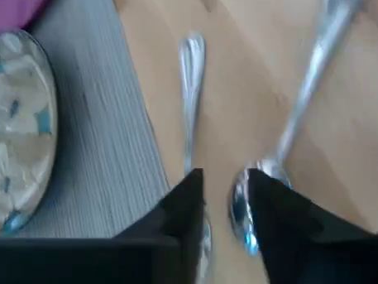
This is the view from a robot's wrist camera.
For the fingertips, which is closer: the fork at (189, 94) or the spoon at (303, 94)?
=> The spoon
